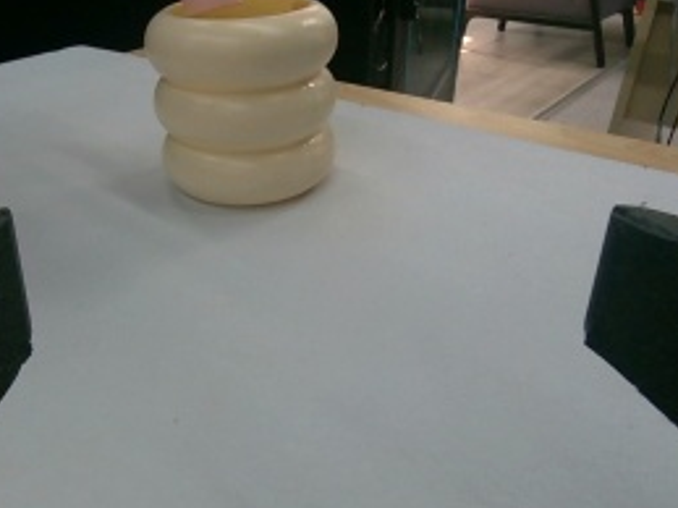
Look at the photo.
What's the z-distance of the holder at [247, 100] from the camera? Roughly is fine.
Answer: 279 mm
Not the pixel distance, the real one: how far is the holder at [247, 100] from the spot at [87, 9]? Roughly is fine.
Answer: 821 mm
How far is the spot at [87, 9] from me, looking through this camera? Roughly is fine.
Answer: 917 mm
